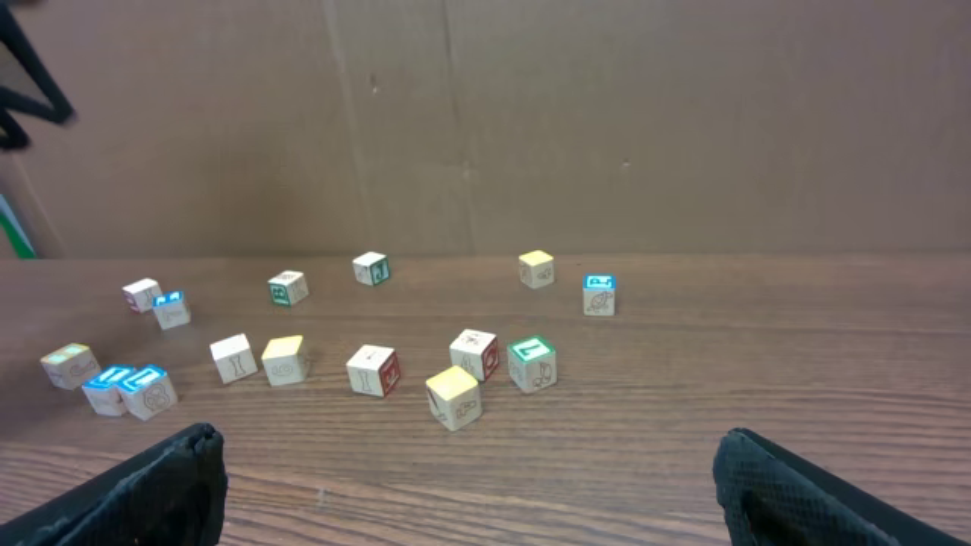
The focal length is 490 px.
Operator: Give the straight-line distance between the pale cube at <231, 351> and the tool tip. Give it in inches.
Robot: 16.3 in
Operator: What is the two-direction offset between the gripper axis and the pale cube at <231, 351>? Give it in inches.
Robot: left by 8.9 in, then down by 7.0 in
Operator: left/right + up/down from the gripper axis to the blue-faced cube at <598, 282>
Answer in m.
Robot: right by 0.112 m, then down by 0.138 m
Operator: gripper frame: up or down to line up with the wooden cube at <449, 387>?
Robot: down
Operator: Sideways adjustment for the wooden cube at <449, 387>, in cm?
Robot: left by 2.4 cm
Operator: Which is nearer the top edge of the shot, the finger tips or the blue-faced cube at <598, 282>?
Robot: the blue-faced cube at <598, 282>
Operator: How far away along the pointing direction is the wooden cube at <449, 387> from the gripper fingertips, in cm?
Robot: 22.2 cm
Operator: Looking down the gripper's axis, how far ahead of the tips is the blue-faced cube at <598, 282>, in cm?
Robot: 36.1 cm
